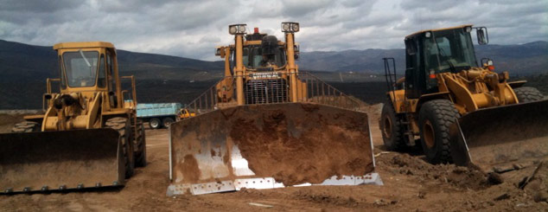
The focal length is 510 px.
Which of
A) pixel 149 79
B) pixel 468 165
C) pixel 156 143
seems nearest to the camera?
pixel 468 165

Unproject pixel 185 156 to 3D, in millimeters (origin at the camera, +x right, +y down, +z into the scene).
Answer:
(-1381, 782, 7918)

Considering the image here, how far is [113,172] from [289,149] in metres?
3.09

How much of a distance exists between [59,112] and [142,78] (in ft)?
185

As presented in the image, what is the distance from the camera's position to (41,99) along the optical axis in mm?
46406

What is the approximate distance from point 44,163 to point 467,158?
7.08 meters

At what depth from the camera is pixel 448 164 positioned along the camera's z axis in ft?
29.5

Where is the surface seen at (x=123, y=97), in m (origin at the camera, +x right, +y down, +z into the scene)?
(-3.37, -0.19, 11.34)

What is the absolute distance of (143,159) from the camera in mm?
11625

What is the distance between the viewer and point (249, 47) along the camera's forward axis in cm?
1216

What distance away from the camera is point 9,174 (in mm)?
8562

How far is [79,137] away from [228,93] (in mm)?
3771

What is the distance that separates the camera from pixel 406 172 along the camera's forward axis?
8961mm

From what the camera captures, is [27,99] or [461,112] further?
[27,99]

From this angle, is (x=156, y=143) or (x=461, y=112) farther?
(x=156, y=143)

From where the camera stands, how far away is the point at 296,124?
8.26 m

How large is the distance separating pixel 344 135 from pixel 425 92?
360cm

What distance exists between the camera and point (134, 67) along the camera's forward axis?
78.1m

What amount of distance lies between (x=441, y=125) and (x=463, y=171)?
1.47 metres

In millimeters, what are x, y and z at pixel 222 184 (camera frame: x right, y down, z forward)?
(-787, 1203, 7770)

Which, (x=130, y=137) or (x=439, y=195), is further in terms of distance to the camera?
(x=130, y=137)

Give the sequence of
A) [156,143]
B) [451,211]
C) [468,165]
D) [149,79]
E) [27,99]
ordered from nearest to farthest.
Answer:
1. [451,211]
2. [468,165]
3. [156,143]
4. [27,99]
5. [149,79]

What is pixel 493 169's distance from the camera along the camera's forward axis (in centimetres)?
799
